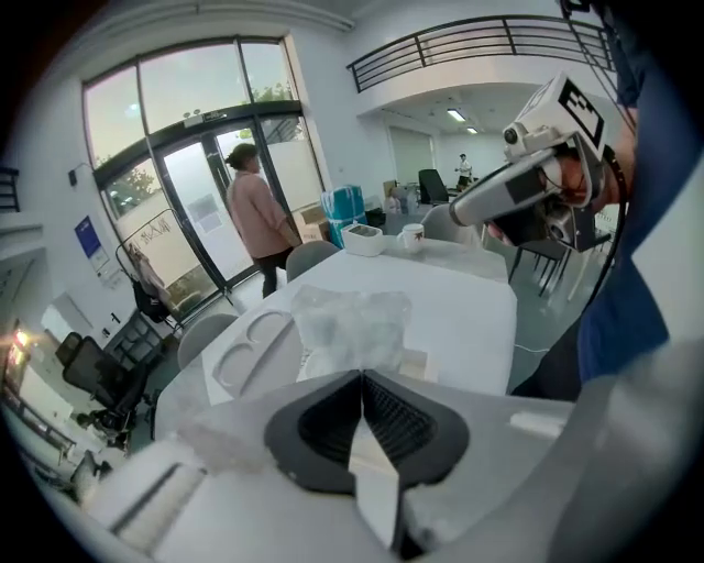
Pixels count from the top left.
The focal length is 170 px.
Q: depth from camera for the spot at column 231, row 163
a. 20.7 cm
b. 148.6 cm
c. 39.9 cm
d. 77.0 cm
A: d. 77.0 cm
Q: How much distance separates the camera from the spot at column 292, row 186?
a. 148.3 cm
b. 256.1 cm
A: b. 256.1 cm
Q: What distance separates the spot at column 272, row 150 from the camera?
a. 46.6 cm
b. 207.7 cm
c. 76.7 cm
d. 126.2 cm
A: b. 207.7 cm
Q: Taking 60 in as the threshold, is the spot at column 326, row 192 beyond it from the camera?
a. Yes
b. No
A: a. Yes
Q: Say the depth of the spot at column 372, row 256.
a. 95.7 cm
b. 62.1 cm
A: b. 62.1 cm
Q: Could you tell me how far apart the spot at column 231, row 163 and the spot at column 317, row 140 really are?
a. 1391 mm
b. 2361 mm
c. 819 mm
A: b. 2361 mm
